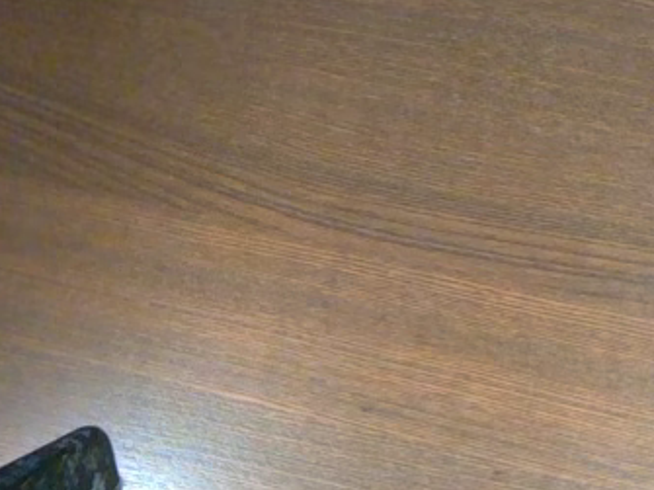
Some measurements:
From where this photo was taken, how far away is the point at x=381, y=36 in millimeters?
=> 381
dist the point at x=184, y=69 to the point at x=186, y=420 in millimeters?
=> 214
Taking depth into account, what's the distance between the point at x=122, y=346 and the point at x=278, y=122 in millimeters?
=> 165
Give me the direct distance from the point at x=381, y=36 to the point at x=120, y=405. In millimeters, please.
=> 272
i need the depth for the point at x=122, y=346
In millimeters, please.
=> 408
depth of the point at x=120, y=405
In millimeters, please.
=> 405
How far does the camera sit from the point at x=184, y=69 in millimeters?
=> 413
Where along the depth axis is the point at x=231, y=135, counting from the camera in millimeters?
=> 401
